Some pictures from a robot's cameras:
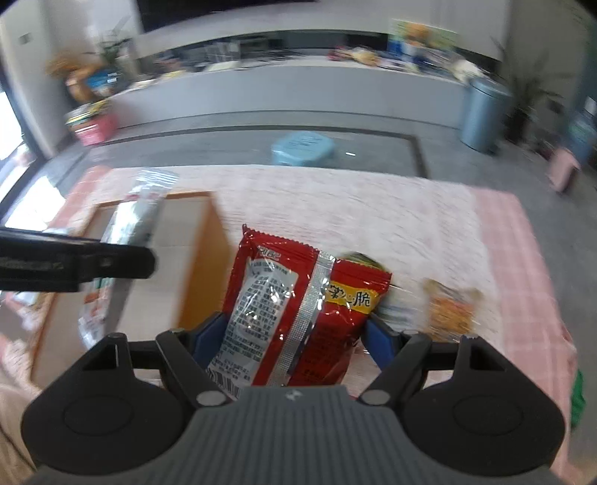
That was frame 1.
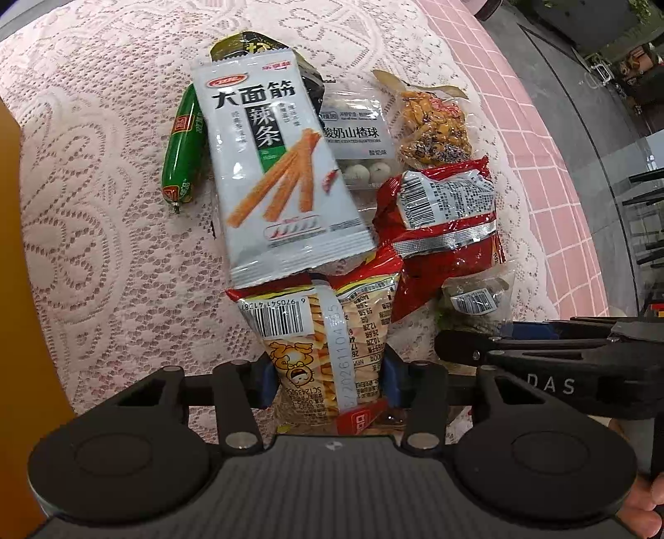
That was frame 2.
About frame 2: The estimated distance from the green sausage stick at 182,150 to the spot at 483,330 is 20.9 centimeters.
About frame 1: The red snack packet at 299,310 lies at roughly 12.7 centimeters from the camera.
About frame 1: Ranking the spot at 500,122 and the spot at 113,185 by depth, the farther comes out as the spot at 500,122.
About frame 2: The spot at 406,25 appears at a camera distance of 25.4 centimeters.
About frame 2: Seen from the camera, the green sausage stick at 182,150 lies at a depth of 14.8 centimeters.
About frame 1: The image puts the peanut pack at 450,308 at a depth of 33.2 centimeters.
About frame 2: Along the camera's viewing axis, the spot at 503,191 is 24.9 centimeters out.
